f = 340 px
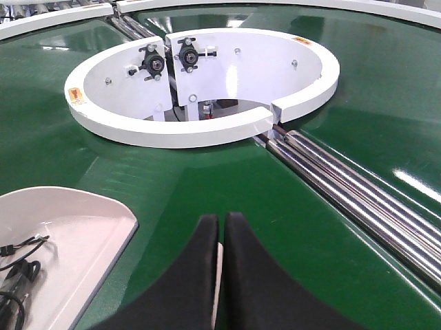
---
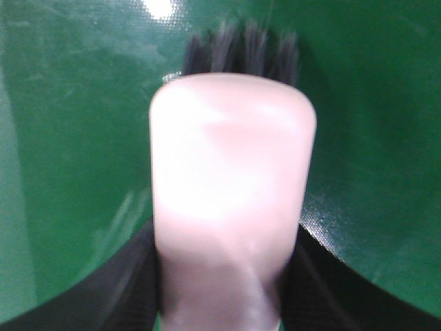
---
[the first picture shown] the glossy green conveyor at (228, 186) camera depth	52.6 centimetres
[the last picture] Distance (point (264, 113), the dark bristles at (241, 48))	4.9 centimetres
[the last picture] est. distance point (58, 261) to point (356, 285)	16.0 centimetres
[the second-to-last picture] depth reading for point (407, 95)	75.4 centimetres
